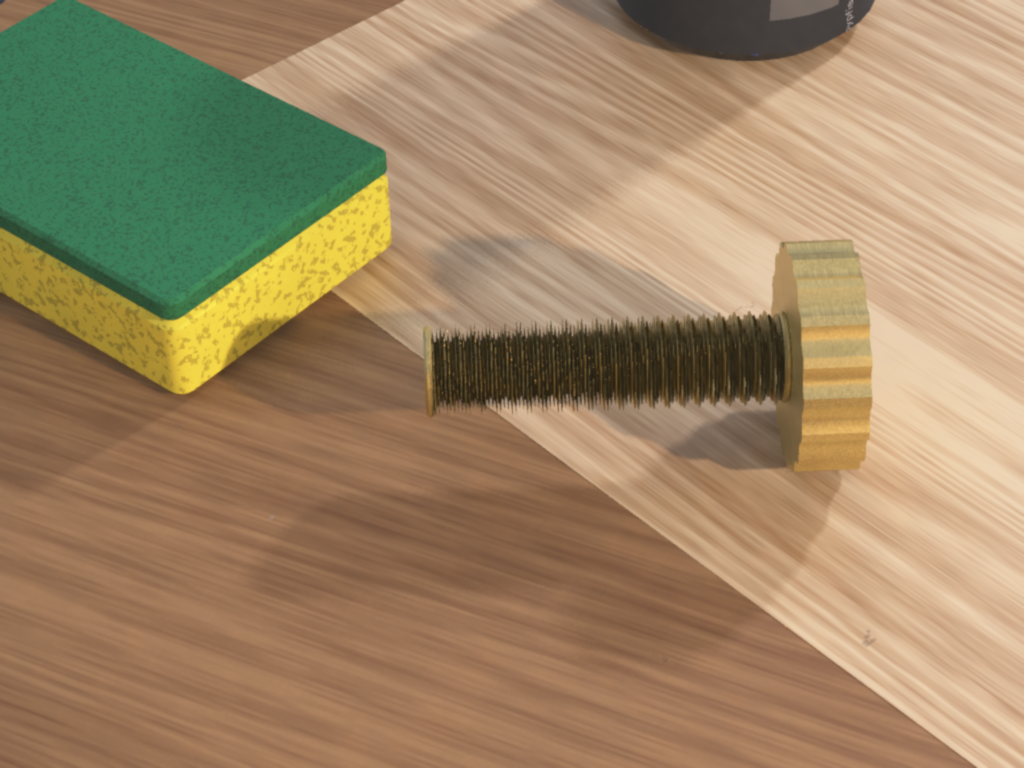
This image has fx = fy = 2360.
How far would I have to move to get from the bolt at x=698, y=360 to the spot at pixel x=194, y=282 in a straight line? Measure in inches. Approximately 4.3 inches.
The bolt at x=698, y=360 — depth? Measure in inches. Approximately 18.9 inches.
Let me know the depth of the spot at pixel x=815, y=718. Measure in inches. Approximately 17.7 inches.
